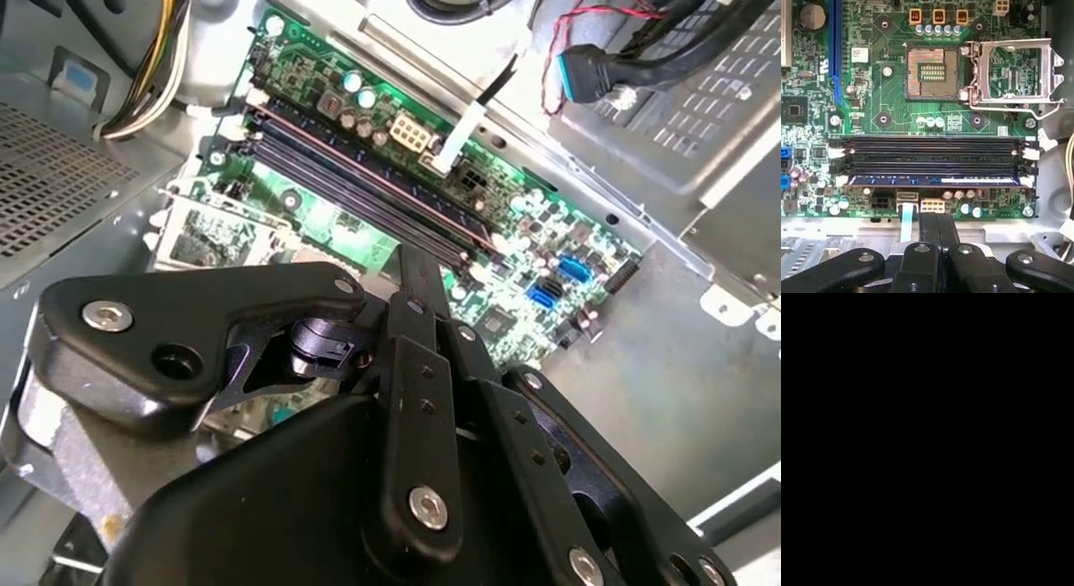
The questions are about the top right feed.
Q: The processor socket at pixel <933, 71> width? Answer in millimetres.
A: About 41 millimetres
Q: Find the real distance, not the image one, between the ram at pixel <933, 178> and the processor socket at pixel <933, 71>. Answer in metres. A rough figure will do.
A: About 0.09 metres
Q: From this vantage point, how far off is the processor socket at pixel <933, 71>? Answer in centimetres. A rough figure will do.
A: About 28 centimetres
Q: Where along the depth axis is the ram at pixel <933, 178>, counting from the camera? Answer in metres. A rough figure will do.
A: About 0.27 metres
